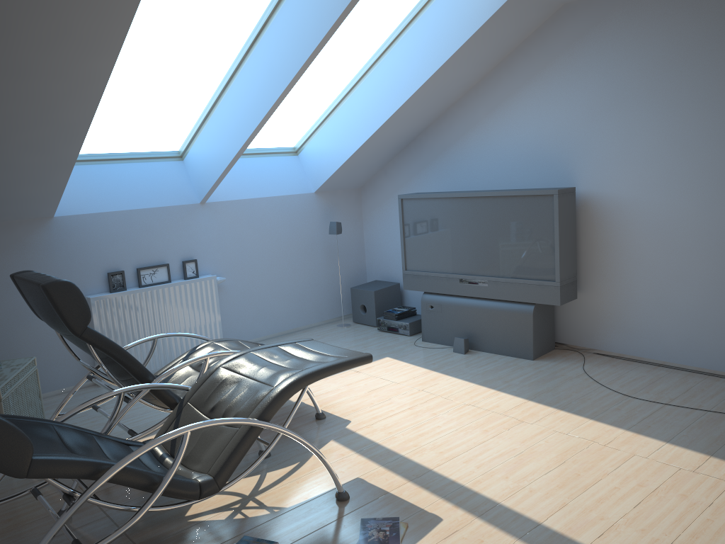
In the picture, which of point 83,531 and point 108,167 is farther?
point 108,167

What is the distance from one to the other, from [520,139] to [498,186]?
0.49 metres

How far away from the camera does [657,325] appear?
16.4 feet

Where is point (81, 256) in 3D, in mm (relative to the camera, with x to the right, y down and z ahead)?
(-2422, -131, 5403)

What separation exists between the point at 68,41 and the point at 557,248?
3755 mm

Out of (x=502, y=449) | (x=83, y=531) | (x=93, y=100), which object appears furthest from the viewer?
(x=93, y=100)

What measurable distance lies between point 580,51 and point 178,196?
12.5 ft

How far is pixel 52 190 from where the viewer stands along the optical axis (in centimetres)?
485

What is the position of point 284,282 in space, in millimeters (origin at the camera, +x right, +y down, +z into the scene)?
(-841, 111, 6810)

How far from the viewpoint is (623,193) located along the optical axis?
16.5 feet

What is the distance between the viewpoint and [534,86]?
5485 mm

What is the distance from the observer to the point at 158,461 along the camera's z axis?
3.16 metres

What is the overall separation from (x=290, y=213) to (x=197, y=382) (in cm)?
353

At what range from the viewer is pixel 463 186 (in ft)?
20.5

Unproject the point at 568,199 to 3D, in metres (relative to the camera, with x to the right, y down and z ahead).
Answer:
(1.70, -0.60, 5.16)

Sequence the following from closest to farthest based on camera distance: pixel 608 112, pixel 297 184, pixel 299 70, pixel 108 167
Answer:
pixel 299 70 < pixel 608 112 < pixel 108 167 < pixel 297 184

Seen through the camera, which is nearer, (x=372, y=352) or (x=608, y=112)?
(x=608, y=112)

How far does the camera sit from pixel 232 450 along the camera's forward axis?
2911 mm

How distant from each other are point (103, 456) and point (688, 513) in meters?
2.73

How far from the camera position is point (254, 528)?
3097 millimetres

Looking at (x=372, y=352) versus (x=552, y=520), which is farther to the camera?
(x=372, y=352)

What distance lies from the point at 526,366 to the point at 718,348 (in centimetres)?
142

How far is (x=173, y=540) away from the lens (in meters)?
3.04
